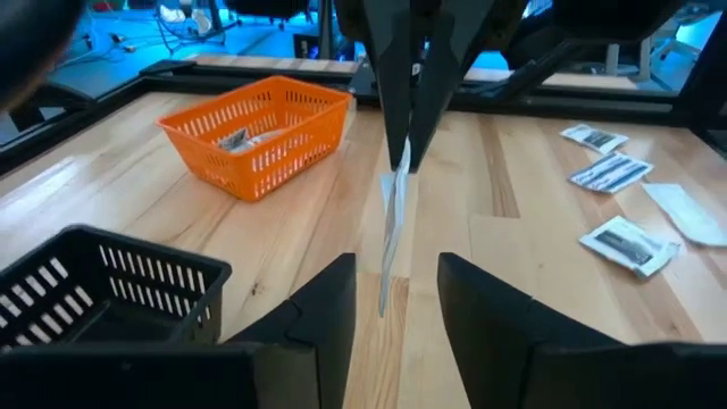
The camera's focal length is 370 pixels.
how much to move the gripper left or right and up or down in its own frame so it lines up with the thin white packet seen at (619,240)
right by 19.4 centimeters; down by 7.0 centimeters
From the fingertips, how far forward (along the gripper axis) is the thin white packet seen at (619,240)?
17.2 centimeters
